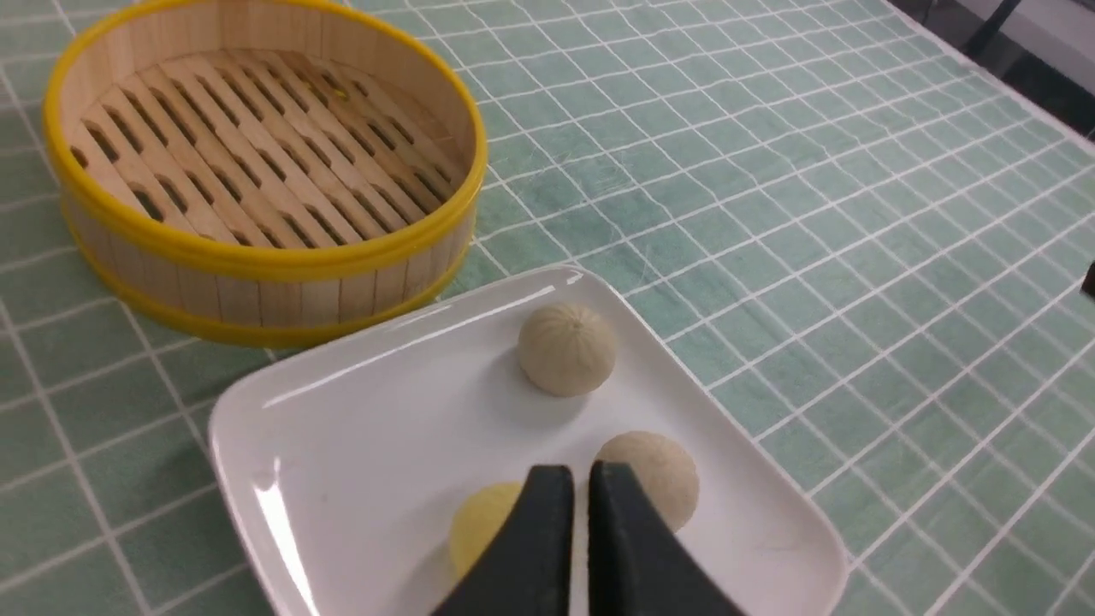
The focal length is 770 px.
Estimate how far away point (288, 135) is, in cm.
45.3
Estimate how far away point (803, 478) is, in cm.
42.8
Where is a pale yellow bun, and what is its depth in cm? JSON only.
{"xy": [476, 525], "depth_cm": 32.4}
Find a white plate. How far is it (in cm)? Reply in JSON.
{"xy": [360, 427], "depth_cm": 37.2}
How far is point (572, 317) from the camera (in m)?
0.400
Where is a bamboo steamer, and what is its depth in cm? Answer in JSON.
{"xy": [257, 290], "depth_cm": 35.9}
